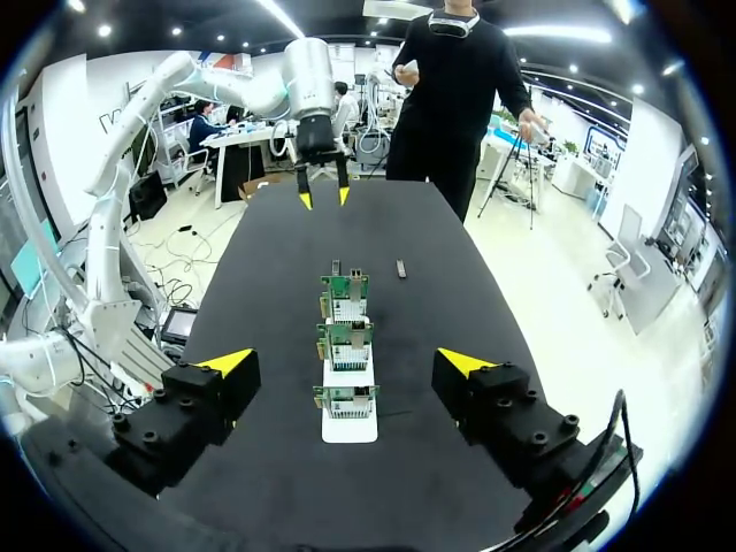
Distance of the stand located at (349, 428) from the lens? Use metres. 0.30 m
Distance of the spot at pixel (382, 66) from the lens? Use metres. 1.67 m
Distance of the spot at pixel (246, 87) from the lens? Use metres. 0.35 m
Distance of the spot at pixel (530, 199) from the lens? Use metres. 2.56 m
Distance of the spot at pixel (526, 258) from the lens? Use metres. 1.78 m
